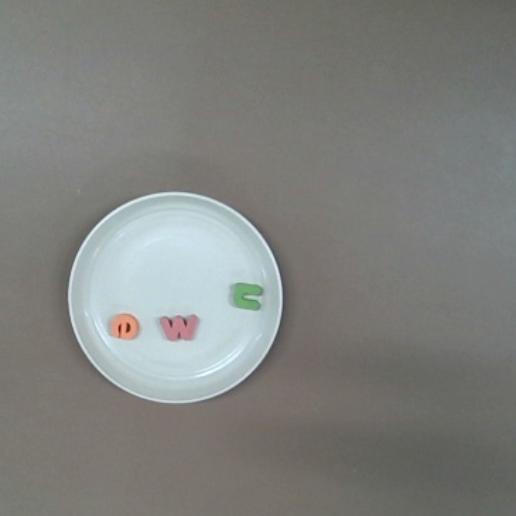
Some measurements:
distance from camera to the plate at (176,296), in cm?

52.5 centimetres

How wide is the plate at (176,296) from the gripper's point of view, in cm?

19.9 centimetres

